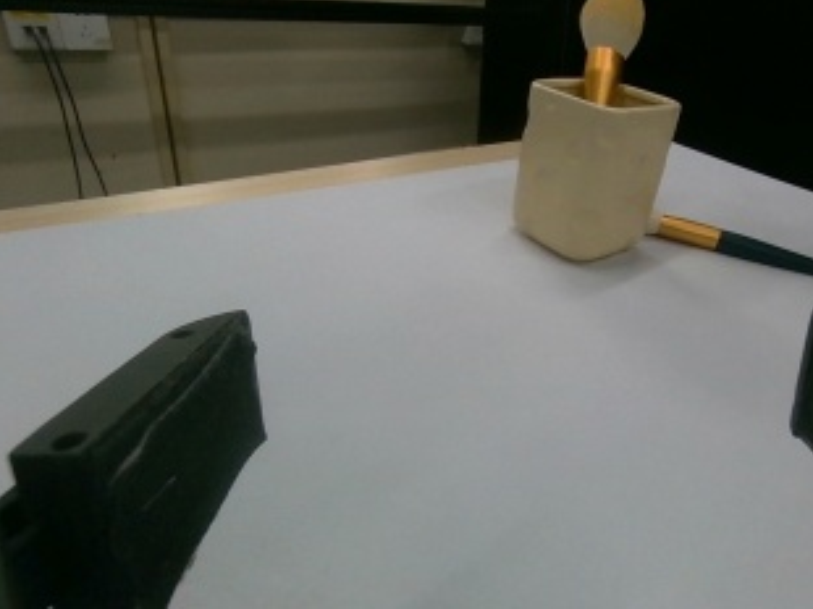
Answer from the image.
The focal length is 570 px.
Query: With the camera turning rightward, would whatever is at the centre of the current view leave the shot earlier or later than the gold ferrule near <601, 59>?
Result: earlier
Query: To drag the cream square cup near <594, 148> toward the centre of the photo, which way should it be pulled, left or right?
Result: left
